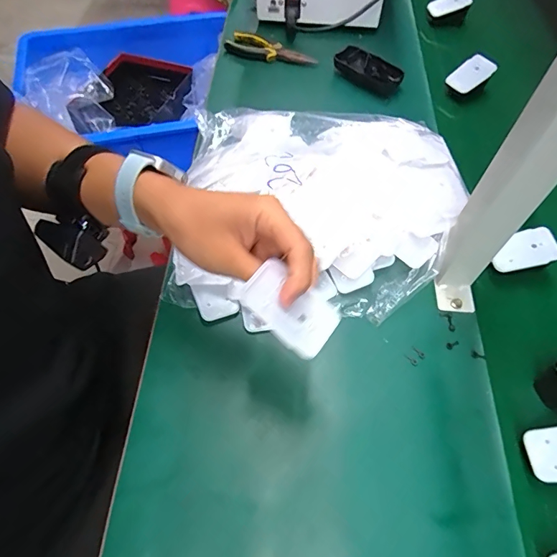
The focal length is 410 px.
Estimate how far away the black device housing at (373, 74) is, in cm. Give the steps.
Edge pixels: (334, 55), (399, 86)
Real size across the line of sight ~ 11.4 cm
Apparent size = sqrt((399 - 334)**2 + (86 - 55)**2) = 72 px
Distance = focal length * real size / apparent size = 410 * 11.4 / 72 = 64.9 cm
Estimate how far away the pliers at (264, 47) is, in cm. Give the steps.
Edge pixels: (224, 42), (317, 61)
Real size across the line of sight ~ 15.8 cm
Apparent size = sqrt((317 - 224)**2 + (61 - 42)**2) = 95 px
Distance = focal length * real size / apparent size = 410 * 15.8 / 95 = 68.2 cm
